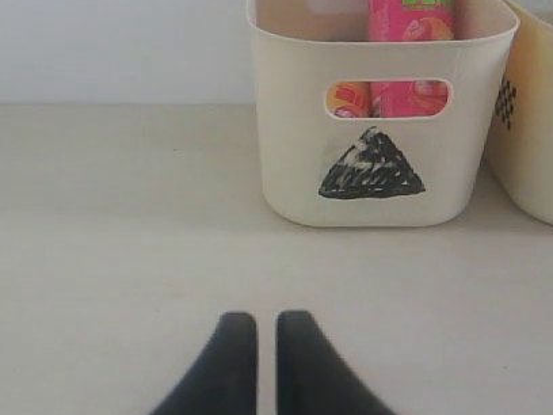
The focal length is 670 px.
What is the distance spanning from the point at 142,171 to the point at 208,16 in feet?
0.58

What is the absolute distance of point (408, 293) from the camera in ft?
1.44

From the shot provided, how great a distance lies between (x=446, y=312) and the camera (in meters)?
0.42

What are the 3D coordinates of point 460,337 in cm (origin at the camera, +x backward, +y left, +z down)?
(-40.6, -11.1, 7.8)

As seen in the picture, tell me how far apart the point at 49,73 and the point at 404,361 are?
18.81 inches

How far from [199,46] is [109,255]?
27.5 cm

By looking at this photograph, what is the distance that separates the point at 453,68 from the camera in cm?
41.2

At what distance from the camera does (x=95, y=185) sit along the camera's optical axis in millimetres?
560

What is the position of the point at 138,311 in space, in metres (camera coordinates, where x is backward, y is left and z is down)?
(-0.427, 0.088, 0.066)

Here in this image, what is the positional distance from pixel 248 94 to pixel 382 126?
281 millimetres

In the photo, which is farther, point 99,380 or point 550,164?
point 550,164

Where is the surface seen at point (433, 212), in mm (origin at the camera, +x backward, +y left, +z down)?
(-485, -113, 3)

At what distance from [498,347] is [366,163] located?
145mm

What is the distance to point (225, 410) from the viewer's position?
80 mm

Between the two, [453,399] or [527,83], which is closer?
[453,399]

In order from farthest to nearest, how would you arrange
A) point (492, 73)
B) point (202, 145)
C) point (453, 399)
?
1. point (202, 145)
2. point (492, 73)
3. point (453, 399)

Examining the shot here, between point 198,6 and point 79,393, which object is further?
point 198,6

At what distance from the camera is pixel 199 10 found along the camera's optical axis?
0.65 meters

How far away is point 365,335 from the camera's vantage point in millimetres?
408

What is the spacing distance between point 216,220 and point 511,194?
229 millimetres

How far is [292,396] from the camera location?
8.6 centimetres

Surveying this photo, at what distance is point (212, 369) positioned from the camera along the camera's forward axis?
0.299 ft

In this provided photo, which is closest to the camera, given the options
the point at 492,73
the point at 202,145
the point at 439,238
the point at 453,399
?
the point at 453,399
